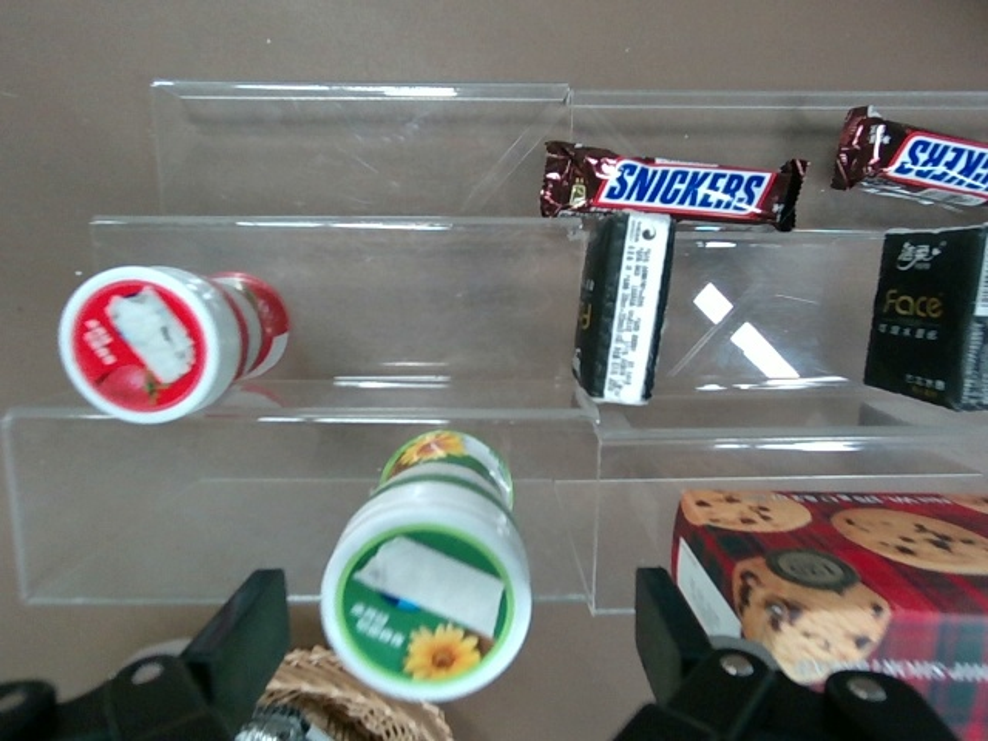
If a scanner bar swept this photo starting at its right side, which would it pass over later, the sunflower at (443, 653) or the red-lidded bottle at (155, 343)?
(A) the sunflower
(B) the red-lidded bottle

(B) the red-lidded bottle

With columns numbered from the left edge, is the column shift that would bring the red-lidded bottle at (155, 343) to the centre positive or negative?
(A) positive
(B) negative

(A) positive

